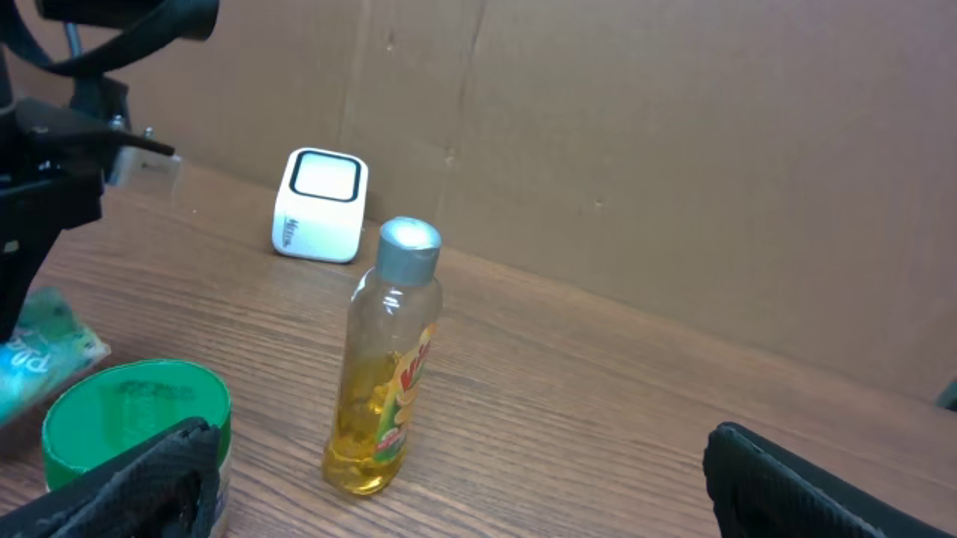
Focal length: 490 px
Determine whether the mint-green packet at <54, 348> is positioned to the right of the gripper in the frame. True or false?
false
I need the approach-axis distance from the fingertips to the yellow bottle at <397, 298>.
14.0 cm
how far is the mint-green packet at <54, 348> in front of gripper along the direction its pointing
13.9 cm
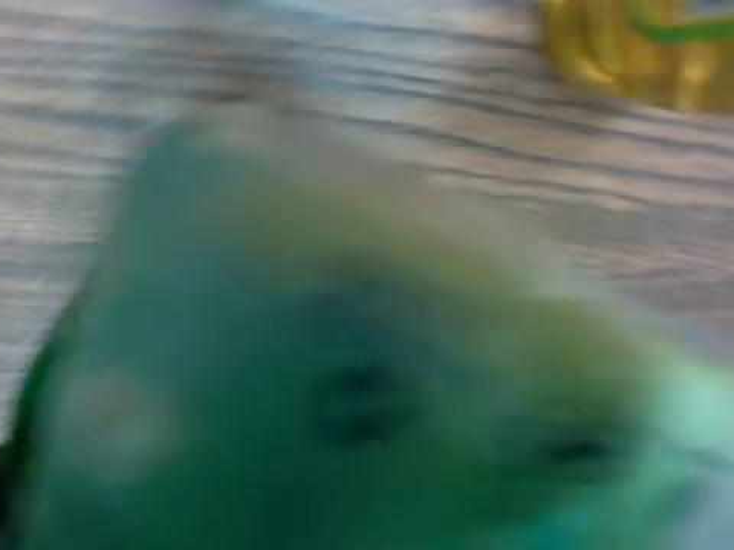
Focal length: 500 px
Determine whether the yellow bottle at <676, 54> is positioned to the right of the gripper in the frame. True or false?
true
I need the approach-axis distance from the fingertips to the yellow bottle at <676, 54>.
3.1 cm
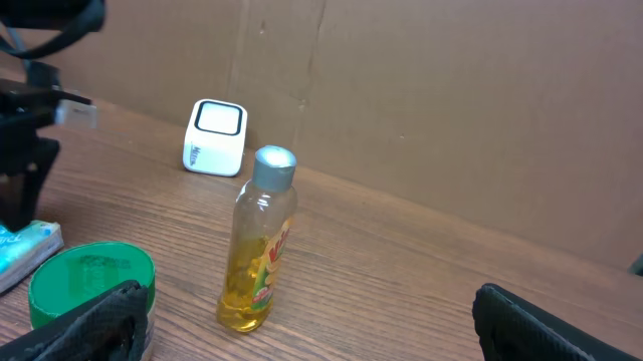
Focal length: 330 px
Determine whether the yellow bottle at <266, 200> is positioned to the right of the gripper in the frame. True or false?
false
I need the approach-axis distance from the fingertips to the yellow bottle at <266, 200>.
14.0 cm
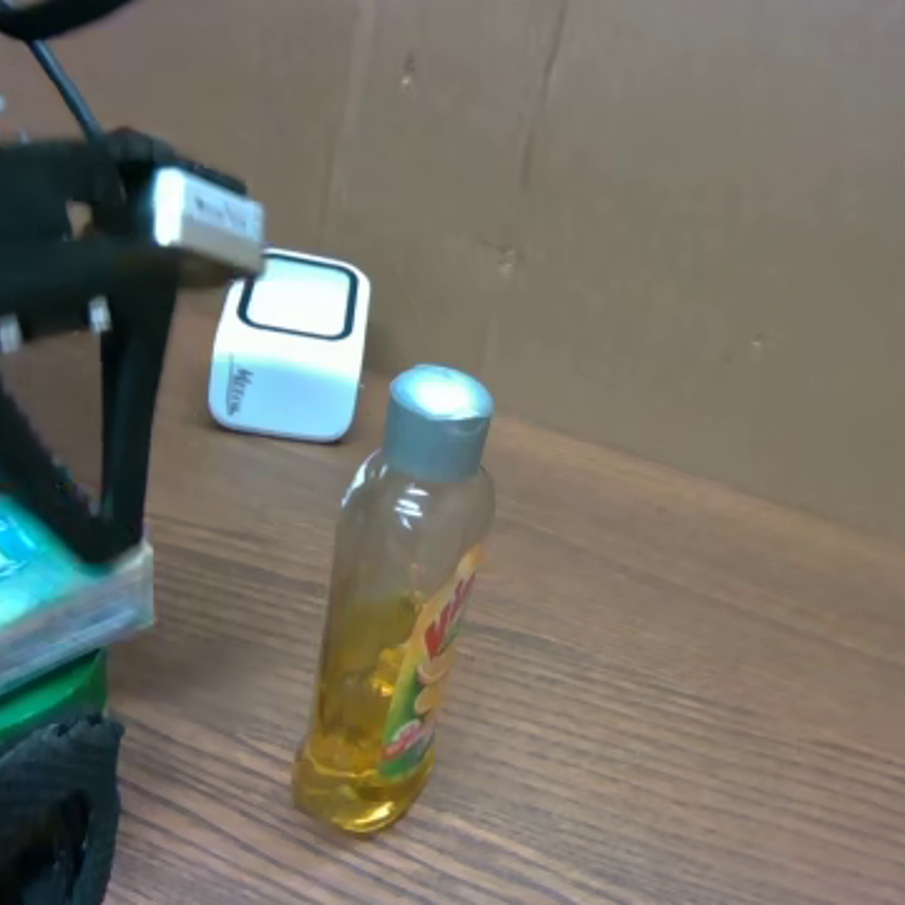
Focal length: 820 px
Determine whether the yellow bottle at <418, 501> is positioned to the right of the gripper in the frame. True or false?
false
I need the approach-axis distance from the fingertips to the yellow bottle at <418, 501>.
14.0 cm
